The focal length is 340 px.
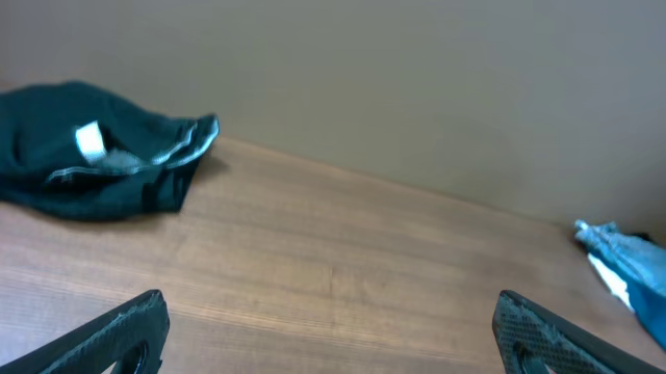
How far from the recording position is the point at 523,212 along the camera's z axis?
71.4cm

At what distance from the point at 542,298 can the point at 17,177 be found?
0.62 m

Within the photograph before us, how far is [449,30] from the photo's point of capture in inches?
20.66

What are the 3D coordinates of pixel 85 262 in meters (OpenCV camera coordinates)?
(-0.219, 0.066, 0.294)

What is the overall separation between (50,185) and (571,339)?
404 mm

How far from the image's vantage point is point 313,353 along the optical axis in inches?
11.24

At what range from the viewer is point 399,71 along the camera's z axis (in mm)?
554

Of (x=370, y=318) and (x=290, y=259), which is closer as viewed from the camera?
(x=370, y=318)

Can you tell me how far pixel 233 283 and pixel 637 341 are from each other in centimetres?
53.1

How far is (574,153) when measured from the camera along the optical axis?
0.65 metres

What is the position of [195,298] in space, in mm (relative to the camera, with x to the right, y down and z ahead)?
(-123, 98, 297)

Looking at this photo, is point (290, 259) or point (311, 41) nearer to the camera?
point (290, 259)

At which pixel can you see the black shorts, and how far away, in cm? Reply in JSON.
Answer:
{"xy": [52, 156], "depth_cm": 31.2}

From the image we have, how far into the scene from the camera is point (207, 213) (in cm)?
40.4

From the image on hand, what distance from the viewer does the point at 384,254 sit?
0.44 metres

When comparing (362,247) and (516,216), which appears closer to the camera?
(362,247)

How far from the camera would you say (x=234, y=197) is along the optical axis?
0.45 meters

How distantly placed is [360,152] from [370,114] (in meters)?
0.07
